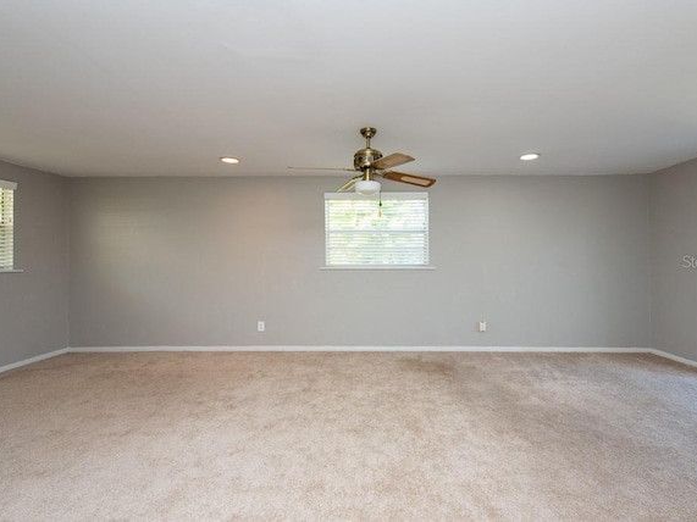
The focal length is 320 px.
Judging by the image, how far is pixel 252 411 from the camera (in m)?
2.64

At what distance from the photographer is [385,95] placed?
2.14 meters

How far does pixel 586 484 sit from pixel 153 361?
4.29 meters

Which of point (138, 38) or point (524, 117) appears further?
point (524, 117)

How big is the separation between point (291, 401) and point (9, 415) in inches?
85.7

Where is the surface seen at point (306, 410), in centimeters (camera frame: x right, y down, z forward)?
(-33, 121, 264)

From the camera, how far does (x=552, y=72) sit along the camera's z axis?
1.85 m

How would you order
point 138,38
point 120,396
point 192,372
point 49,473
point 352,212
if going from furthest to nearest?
point 352,212 > point 192,372 > point 120,396 > point 49,473 > point 138,38

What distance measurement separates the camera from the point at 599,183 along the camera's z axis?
4.10 m

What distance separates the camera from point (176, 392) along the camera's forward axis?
3.07 metres

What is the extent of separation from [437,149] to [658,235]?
10.6 feet

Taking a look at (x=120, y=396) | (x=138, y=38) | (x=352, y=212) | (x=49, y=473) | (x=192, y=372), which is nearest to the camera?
(x=138, y=38)

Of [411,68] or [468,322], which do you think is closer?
[411,68]

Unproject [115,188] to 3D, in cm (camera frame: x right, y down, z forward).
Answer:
(-311, -97, 451)

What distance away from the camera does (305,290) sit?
172 inches

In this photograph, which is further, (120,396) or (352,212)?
(352,212)

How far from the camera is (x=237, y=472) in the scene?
1.91 metres

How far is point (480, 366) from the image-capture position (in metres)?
3.61

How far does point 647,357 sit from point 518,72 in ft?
13.2

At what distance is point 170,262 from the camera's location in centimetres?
447

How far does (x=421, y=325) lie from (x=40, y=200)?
506cm

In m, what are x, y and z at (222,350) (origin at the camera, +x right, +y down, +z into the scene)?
(-1.65, 1.19, 4.38)

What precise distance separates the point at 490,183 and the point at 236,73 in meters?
3.43
